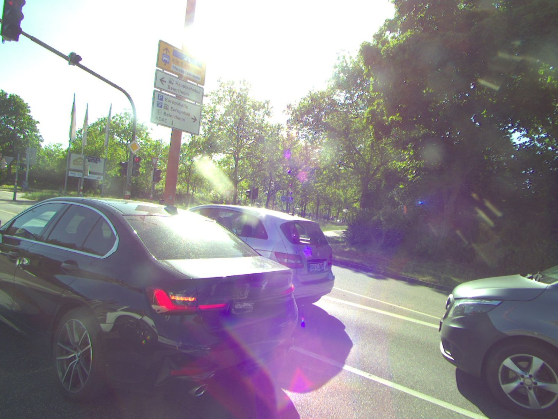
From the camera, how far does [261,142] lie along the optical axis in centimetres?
3378

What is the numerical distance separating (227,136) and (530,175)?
25.7 m

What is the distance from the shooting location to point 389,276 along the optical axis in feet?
38.4

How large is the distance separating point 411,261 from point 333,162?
55.2 feet

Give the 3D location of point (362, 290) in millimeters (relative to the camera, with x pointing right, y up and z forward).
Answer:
(2127, -1971, 8575)

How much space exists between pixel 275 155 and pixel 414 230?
2193cm

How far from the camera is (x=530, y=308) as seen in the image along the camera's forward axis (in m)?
3.18

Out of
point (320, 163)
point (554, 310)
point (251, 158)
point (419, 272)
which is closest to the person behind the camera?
point (554, 310)

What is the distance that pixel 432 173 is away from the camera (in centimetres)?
1283

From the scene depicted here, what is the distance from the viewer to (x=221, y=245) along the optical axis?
319cm

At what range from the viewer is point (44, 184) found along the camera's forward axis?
6042 centimetres

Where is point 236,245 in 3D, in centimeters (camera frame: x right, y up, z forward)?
(-43, -35, 349)

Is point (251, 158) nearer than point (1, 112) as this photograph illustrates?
Yes

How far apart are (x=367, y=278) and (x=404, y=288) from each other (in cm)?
132

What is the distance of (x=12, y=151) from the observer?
56.0 metres

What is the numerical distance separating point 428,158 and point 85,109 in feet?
120

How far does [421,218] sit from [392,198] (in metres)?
6.47

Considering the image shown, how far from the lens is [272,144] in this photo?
33.7 m

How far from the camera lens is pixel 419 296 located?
28.6ft

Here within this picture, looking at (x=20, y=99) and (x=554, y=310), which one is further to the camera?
(x=20, y=99)

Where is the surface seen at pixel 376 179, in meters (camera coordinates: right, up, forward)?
(10.01, 2.91, 35.14)

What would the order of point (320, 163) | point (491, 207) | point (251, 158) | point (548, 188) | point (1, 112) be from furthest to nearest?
point (1, 112) → point (251, 158) → point (320, 163) → point (491, 207) → point (548, 188)

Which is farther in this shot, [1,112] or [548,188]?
[1,112]
